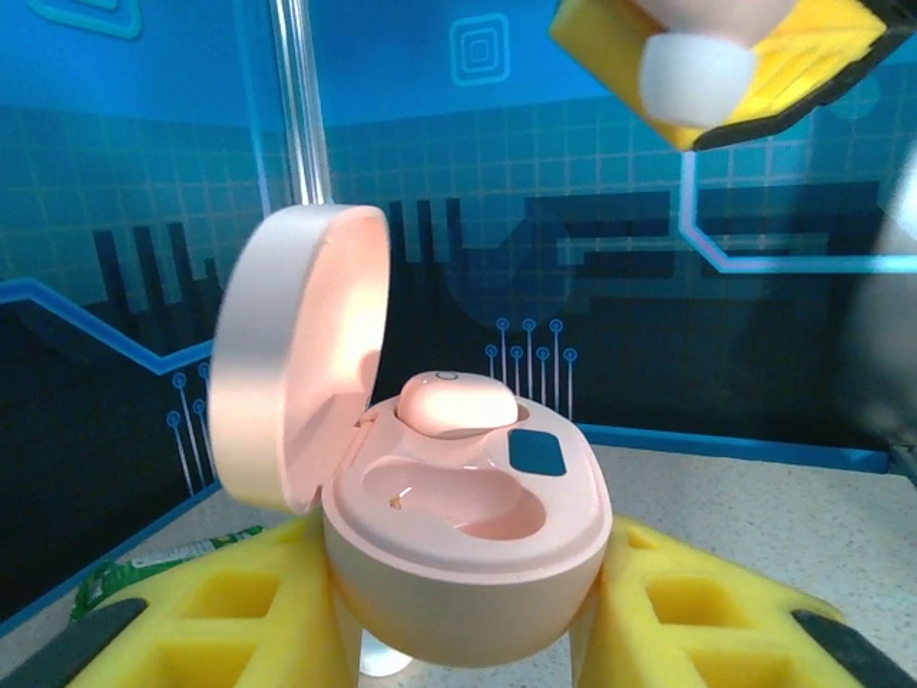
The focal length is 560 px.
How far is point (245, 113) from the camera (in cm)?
69.9
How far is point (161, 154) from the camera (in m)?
0.590
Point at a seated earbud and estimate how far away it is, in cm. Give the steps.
Location: (456, 403)
Opposite edges: (397, 404), (517, 404)
Apparent span = 517 − 397 = 120 px
True span ≈ 2.1 cm
Distance = focal length × true span ÷ apparent span = 560 × 2.1 ÷ 120 = 9.8 cm
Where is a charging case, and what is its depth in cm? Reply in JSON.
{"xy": [462, 566], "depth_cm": 6.0}
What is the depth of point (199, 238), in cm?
64.2
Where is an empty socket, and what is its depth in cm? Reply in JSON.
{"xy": [430, 499], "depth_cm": 7.7}
